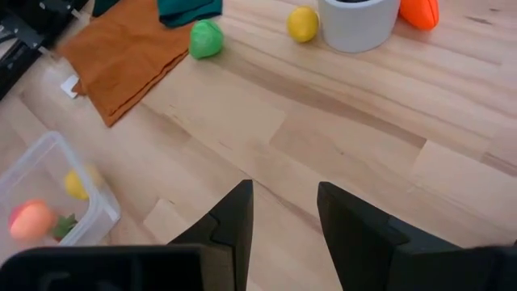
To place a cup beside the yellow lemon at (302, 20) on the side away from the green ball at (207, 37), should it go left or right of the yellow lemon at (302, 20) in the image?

right

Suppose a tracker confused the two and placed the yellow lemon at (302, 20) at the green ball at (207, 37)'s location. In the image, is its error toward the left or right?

left

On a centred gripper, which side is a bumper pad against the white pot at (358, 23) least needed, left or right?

left

